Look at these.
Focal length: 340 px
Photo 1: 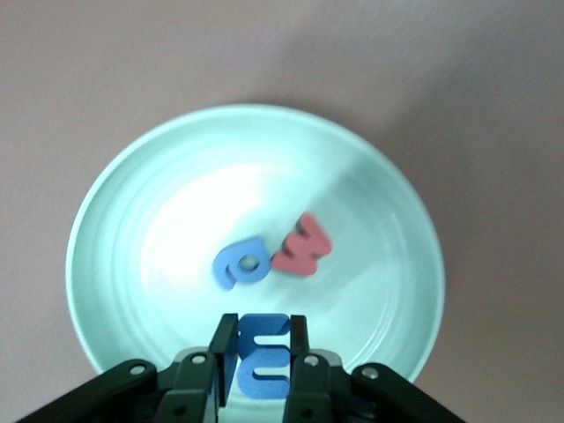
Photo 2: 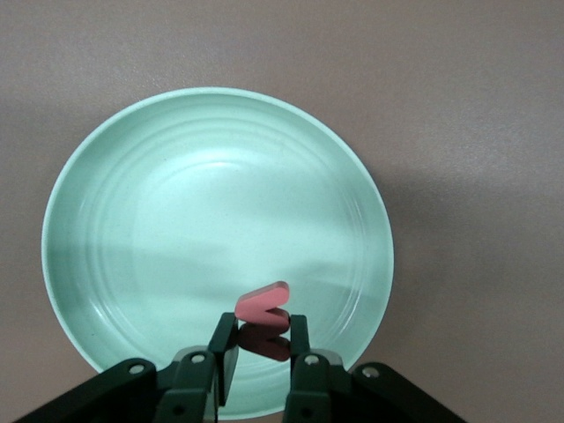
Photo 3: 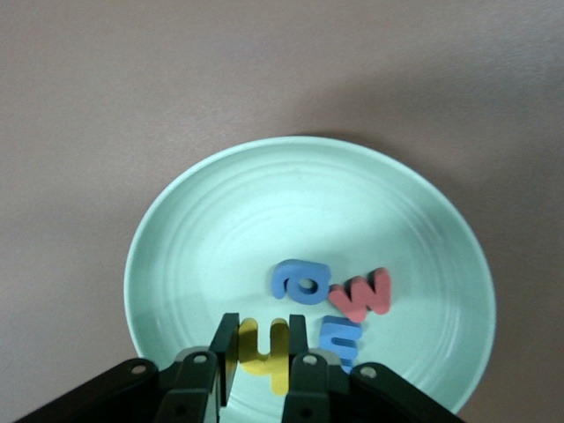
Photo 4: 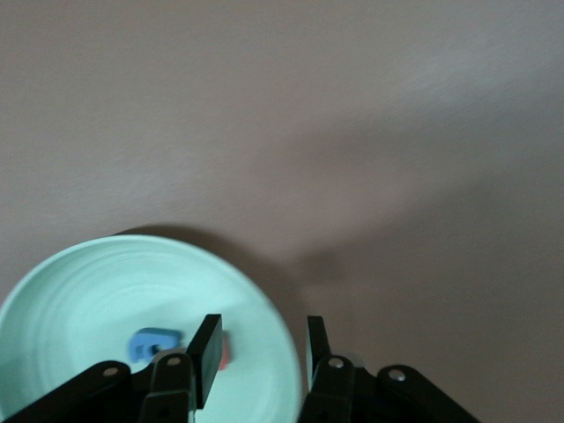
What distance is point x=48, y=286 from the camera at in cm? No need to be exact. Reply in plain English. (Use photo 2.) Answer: Point x=48, y=286 sits about 19 cm away.
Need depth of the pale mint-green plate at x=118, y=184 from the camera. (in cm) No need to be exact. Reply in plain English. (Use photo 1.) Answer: Estimated at 18 cm.
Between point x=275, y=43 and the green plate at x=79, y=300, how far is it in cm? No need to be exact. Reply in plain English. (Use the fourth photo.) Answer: The distance is about 21 cm.
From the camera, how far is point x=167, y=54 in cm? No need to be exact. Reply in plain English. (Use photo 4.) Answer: 21 cm, roughly.
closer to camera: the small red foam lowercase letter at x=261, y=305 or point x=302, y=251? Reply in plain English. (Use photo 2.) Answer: The small red foam lowercase letter at x=261, y=305, it seems.
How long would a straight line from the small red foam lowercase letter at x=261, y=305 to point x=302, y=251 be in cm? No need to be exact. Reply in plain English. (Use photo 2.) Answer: About 8 cm.
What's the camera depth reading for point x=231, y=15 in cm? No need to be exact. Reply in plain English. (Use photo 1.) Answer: About 17 cm.
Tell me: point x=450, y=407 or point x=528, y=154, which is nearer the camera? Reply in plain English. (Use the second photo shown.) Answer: Point x=528, y=154.
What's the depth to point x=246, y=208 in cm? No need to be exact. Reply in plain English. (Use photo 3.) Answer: Looks like 20 cm.
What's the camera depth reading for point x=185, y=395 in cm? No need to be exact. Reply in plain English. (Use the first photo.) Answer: It's roughly 10 cm from the lens.
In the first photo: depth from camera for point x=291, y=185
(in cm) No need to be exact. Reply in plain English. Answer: 19 cm.
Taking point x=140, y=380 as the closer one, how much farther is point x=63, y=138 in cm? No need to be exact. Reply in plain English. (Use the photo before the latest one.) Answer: Point x=63, y=138 is farther by 10 cm.
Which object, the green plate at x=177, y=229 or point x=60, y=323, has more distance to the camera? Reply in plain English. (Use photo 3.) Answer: Point x=60, y=323, it's more distant.
